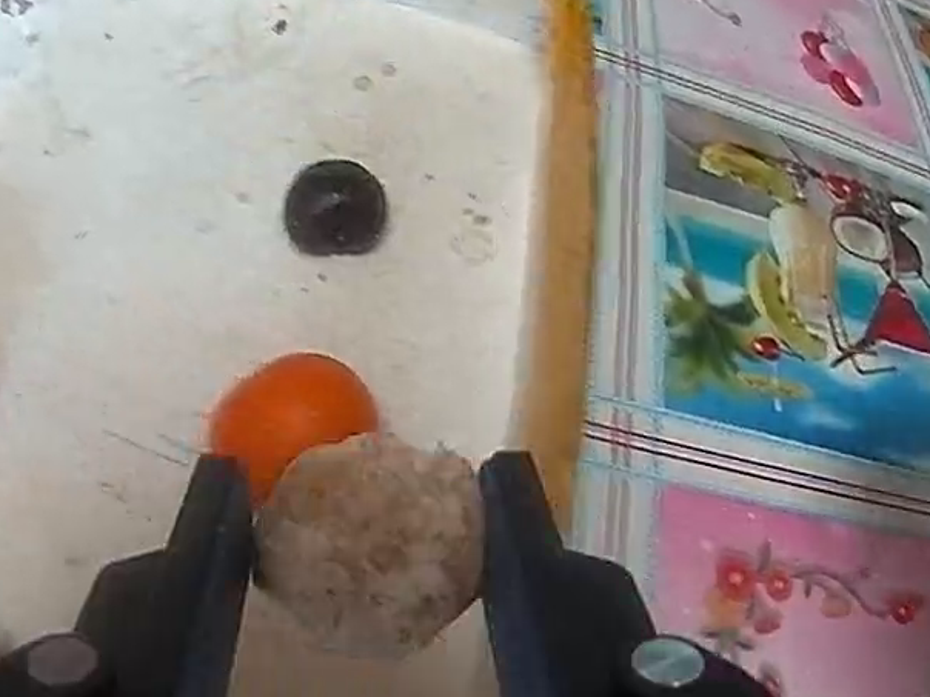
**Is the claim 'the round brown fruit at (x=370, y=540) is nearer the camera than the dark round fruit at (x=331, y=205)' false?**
no

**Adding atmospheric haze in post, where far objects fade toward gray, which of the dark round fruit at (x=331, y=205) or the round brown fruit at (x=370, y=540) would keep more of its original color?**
the round brown fruit

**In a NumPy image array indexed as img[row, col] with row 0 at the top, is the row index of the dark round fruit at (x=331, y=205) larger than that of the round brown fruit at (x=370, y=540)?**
no

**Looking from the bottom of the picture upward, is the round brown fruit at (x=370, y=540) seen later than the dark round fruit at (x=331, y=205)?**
no

